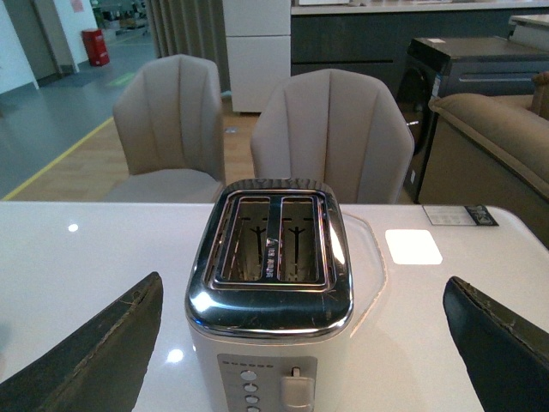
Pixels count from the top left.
Prompt: What's the range from the camera to the tan sofa at column 489, row 138?
Response: About 129.3 cm.

Prompt: Estimate the distance that separates the spot at pixel column 38, row 304 and the tan sofa at column 489, row 138.
Response: About 147.8 cm.

Prompt: Is the spot at pixel column 38, row 304 nearer to the camera than the spot at pixel column 515, row 135, or the other way round?
Response: The spot at pixel column 38, row 304.

